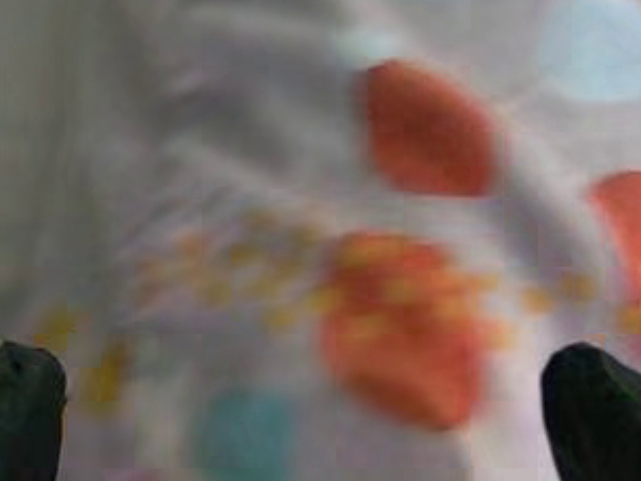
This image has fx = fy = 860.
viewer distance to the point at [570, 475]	4.0 inches
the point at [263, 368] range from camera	5.2 inches
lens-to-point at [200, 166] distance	6.6 inches
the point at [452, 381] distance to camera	5.1 inches
